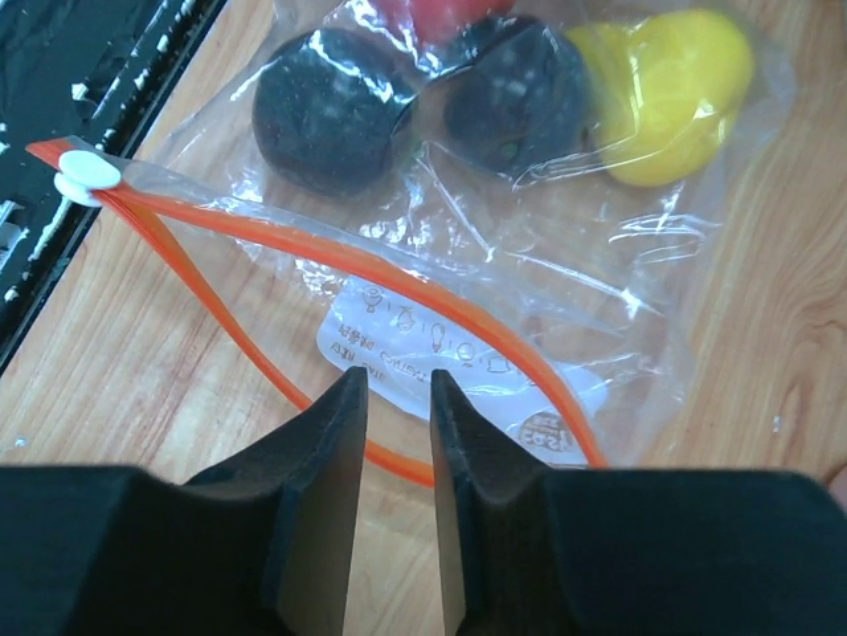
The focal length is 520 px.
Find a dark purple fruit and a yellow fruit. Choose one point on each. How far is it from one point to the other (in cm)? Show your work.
Dark purple fruit: pixel (334, 100), depth ≈ 18.8 cm
Yellow fruit: pixel (671, 73), depth ≈ 20.8 cm
Offset in the image plane ≈ 13.5 cm
Depth offset = 20.8 - 18.8 = 2.0 cm
Straight-line distance = sqrt(offset in the image plane^2 + depth offset^2) = sqrt(13.5^2 + 2.0^2) = 13.6 cm
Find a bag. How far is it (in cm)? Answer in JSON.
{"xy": [474, 188], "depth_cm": 25.8}
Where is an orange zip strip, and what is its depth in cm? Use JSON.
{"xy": [134, 206], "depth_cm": 15.9}
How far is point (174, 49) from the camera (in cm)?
23.6
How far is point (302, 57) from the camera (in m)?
0.19
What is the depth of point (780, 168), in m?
0.30
